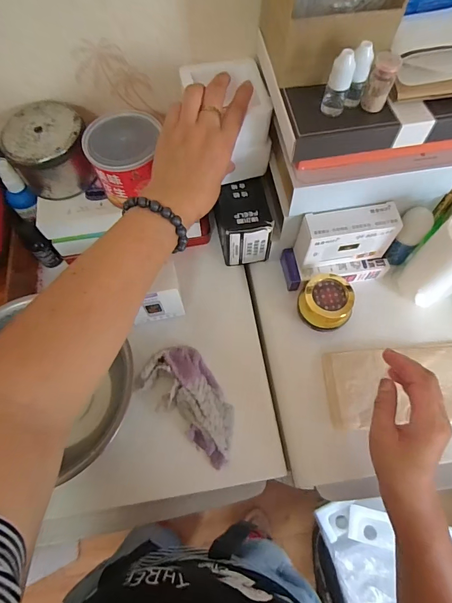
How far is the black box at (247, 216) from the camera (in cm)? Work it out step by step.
Edges: (236, 182), (254, 263)
Real size ≈ 11.2 cm
Size in the image = √((254 - 236)² + (263 - 182)²) = 83 px
Focal length ≈ 370 px
Distance from the camera = focal length × real size / size in the image = 370 × 11.2 / 83 = 49.9 cm
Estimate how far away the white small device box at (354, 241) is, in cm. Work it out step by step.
Edges: (293, 247), (402, 224)
Real size ≈ 13.9 cm
Size in the image = √((402 - 293)² + (247 - 224)²) = 111 px
Distance from the camera = focal length × real size / size in the image = 370 × 13.9 / 111 = 46.3 cm
